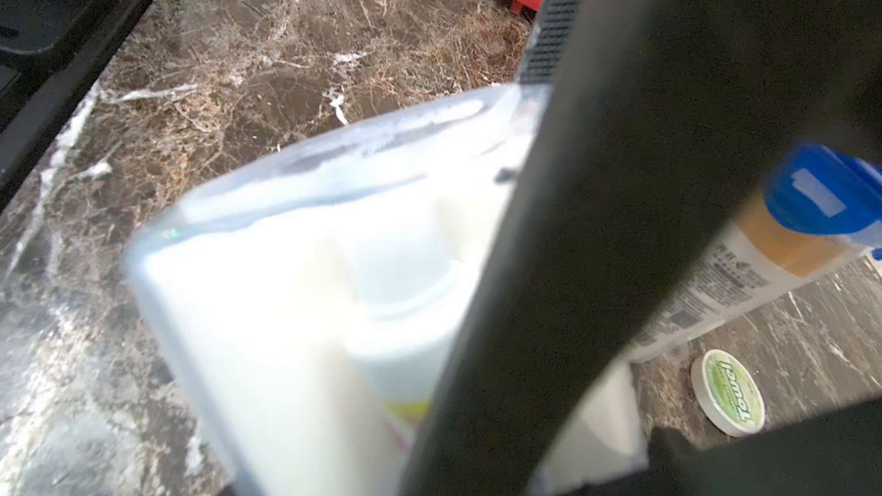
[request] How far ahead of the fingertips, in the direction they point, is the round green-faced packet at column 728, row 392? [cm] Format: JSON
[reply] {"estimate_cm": 12.1}
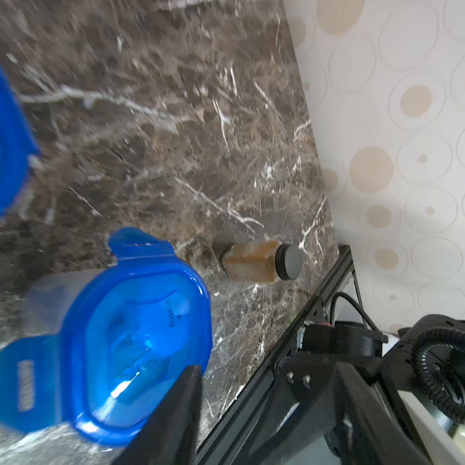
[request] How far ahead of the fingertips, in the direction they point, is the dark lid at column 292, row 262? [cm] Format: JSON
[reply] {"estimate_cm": 20.7}
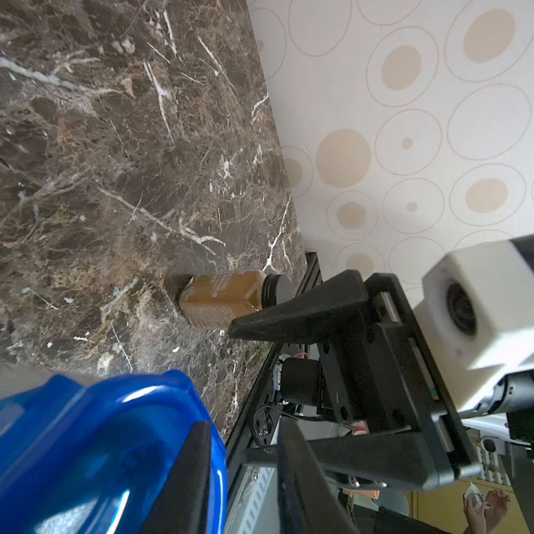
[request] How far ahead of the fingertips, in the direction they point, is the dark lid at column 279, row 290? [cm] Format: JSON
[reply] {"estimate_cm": 15.9}
